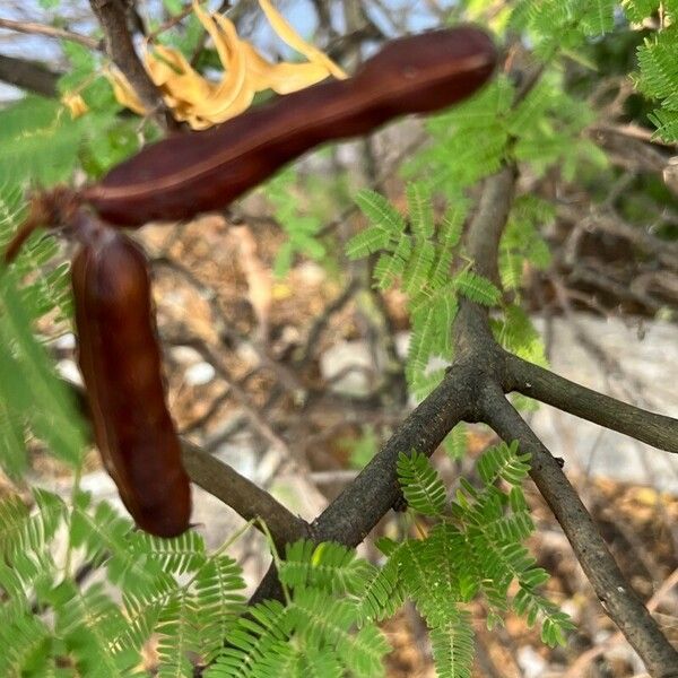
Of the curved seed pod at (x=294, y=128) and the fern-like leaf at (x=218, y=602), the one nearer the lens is the curved seed pod.
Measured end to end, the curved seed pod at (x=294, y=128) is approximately 74mm.
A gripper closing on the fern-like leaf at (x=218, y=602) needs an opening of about 11mm.
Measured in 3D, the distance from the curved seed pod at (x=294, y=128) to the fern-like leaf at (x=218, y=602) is 116mm.
